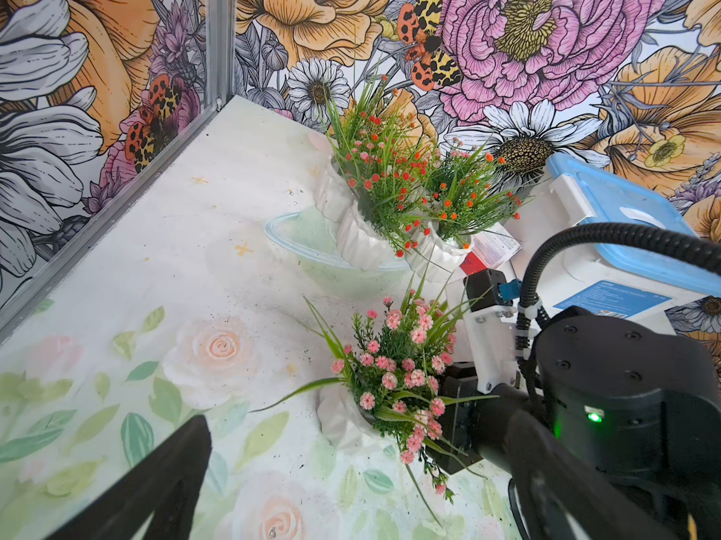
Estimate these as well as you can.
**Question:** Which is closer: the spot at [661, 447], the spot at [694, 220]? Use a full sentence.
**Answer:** When the spot at [661, 447] and the spot at [694, 220] are compared by distance to the camera, the closer is the spot at [661, 447].

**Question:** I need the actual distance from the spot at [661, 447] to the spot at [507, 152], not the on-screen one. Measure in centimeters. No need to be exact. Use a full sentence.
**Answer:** distance from the spot at [661, 447] to the spot at [507, 152] is roughly 61 cm

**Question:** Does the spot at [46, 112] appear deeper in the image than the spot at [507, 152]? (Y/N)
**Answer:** N

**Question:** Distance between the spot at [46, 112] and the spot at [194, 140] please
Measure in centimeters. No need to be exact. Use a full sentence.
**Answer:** The spot at [194, 140] lies at a distance from the spot at [46, 112] of about 21 cm.

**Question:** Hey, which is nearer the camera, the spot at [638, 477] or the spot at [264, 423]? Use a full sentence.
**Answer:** When the spot at [638, 477] and the spot at [264, 423] are compared by distance to the camera, the closer is the spot at [638, 477].

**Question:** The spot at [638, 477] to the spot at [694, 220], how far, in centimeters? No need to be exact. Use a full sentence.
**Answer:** A string stretched from the spot at [638, 477] to the spot at [694, 220] would measure 84 cm.

